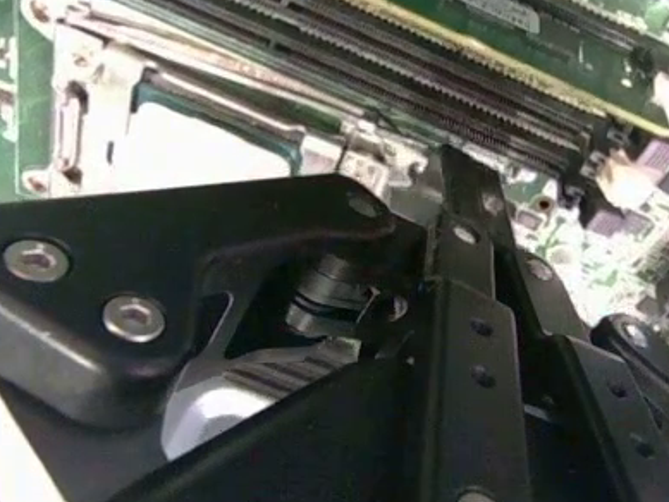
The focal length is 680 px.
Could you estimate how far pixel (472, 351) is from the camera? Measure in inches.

3.3 in

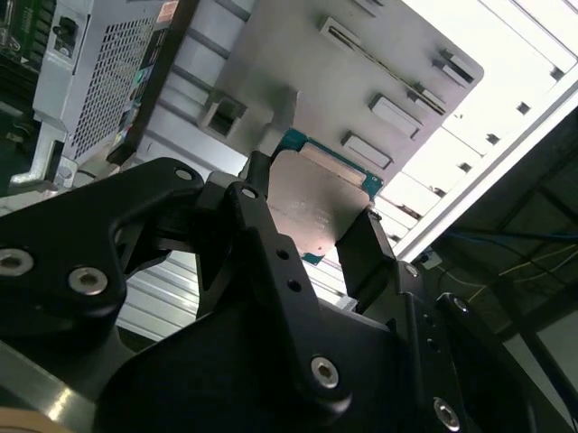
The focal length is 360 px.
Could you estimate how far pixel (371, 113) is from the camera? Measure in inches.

14.5 in

